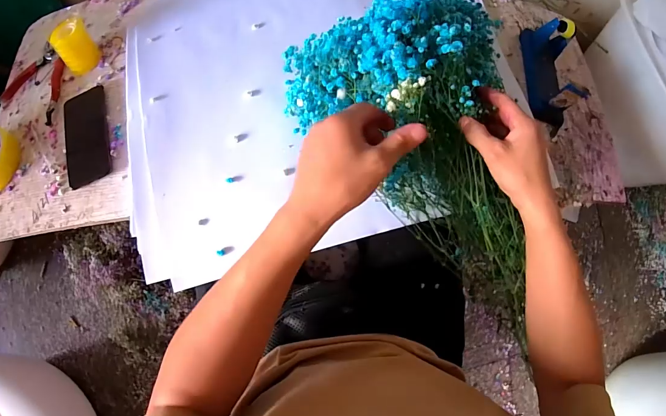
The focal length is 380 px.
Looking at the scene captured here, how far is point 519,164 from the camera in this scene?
34.4 centimetres

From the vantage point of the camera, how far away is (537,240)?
354mm

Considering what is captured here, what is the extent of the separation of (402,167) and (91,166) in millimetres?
431

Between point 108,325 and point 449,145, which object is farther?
point 108,325

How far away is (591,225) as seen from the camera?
4.389 ft

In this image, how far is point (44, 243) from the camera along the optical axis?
1009mm

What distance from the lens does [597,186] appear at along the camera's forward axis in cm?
59.9

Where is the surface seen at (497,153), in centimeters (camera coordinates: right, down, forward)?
(16.5, -6.0, 35.4)

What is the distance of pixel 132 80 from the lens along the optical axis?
492mm

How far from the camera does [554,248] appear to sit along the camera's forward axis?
0.341 metres

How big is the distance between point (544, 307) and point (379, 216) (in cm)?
23.9

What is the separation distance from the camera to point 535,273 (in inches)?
14.38

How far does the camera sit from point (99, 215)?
45.9 cm

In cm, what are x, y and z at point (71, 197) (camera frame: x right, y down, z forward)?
(-38.6, -3.5, 45.8)

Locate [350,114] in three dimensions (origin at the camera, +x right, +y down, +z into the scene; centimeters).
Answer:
(1.5, -8.3, 32.3)

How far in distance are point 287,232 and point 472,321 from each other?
101.1 centimetres

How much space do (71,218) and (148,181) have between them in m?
0.144

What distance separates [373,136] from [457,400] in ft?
0.915

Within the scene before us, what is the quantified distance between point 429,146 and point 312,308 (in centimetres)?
23.6
